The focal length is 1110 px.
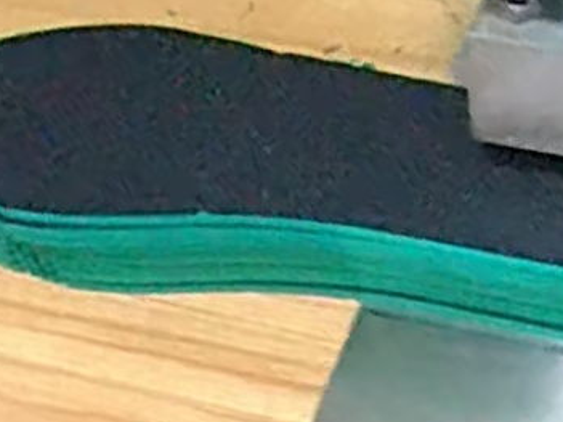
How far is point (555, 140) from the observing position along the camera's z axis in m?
0.310

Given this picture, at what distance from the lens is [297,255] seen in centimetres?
36.0

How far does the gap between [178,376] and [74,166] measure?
8.5cm

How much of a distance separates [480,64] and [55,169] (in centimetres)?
16.5

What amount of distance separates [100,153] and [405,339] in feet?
0.414

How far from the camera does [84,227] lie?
1.200 ft

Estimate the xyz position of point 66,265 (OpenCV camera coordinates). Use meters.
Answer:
(-0.071, 0.018, 0.383)

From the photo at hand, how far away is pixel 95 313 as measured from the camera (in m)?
0.395

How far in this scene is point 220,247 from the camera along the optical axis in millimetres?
368

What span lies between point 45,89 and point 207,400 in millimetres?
125

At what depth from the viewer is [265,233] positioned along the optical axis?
1.160ft

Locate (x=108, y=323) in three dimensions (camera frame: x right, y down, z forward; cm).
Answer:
(-5.9, 3.9, 39.2)

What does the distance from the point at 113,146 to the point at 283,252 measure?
0.260ft

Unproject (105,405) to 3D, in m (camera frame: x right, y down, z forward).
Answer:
(-0.057, 0.063, 0.370)

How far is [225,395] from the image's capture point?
0.361 m

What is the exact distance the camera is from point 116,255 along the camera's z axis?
376 millimetres

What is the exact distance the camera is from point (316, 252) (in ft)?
1.158
